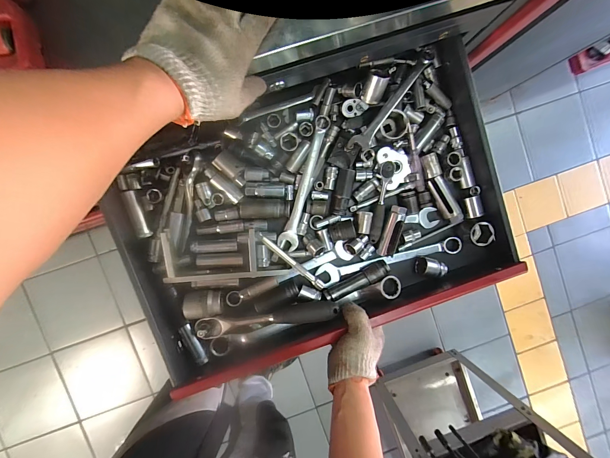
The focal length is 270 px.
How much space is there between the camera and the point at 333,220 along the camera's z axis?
47.2cm

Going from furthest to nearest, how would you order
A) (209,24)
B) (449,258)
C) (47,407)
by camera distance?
1. (47,407)
2. (449,258)
3. (209,24)

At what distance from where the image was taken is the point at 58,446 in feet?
3.53

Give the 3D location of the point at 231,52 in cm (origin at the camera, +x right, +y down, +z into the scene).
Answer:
(-7.1, -17.2, 26.6)

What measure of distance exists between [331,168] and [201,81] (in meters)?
0.25

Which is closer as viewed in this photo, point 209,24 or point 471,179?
point 209,24

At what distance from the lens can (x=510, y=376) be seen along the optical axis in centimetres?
125.0

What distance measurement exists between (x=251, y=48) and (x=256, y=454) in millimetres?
712

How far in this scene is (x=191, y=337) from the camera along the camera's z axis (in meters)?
0.46

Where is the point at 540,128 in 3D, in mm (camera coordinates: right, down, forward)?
(1058, -449, 1228)

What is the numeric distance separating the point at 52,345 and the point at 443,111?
4.875 ft

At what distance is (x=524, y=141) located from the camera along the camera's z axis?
3.794 ft

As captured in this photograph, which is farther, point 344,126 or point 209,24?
point 344,126

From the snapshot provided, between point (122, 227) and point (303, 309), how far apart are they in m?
0.32

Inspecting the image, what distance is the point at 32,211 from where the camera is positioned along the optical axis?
12.1 centimetres

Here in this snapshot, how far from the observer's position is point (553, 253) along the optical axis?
1222mm

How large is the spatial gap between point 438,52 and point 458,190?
0.23 m

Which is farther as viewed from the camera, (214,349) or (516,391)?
(516,391)

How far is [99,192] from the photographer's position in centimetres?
17.5

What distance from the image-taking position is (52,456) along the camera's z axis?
1.07 m

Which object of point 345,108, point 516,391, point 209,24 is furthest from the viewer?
point 516,391

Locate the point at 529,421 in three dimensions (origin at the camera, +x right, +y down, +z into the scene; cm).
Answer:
(59.7, 51.0, 72.6)

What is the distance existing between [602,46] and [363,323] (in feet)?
4.05
